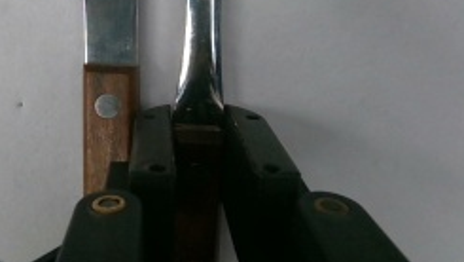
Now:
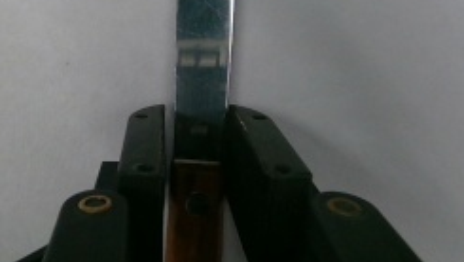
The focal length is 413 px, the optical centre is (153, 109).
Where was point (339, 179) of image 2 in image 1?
[261, 74]
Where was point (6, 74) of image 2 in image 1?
out of view
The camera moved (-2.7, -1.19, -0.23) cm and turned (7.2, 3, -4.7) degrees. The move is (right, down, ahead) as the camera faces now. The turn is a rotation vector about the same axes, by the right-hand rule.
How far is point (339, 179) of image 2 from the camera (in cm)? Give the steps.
In image 1: (261, 74)
Lens distortion: small
With the camera's turn undone = (261, 74) rotated by (-7.2, -3, 4.7) degrees = (238, 134)
Shift in x = 238 - 339 = -101 px
Pixels from centre = 238 - 153 = 85 px
Depth = (focal length * move right - pixels from centre * move ahead) / shift = (413 * (-2.7) - 85 * (-0.23)) / (-101) = (-1115.1 - (-19.55)) / (-101) = -1095.55 / (-101) = 10.8 cm
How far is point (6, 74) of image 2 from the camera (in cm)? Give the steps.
In image 1: out of view, so can't triangulate
Depth by eye ~ 10.7 cm
